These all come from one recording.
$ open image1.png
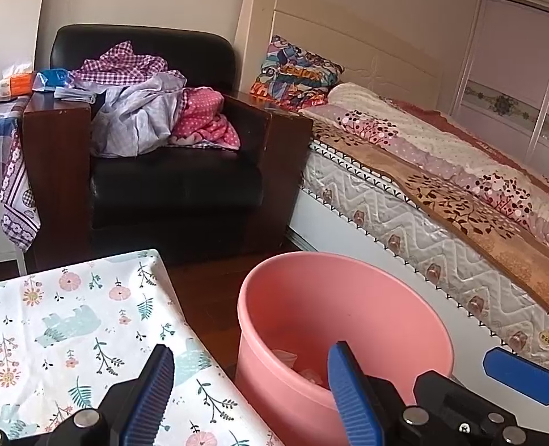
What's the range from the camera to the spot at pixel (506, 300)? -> 71.3 centimeters or so.
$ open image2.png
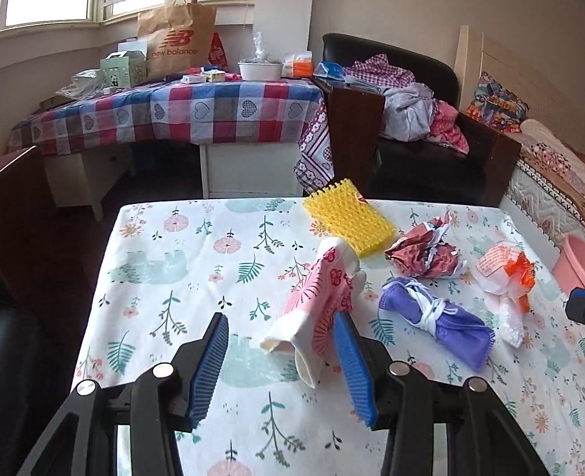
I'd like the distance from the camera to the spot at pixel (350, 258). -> I'd estimate 17.5 centimeters.
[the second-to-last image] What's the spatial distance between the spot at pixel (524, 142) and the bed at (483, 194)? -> Somewhere around 210.3 centimeters.
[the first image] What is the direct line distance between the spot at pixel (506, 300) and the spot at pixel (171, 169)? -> Just about 98.8 centimeters.
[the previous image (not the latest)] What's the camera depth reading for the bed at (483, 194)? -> 98.4 centimeters from the camera.
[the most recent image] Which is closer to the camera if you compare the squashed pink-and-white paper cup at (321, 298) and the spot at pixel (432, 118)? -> I'd say the squashed pink-and-white paper cup at (321, 298).
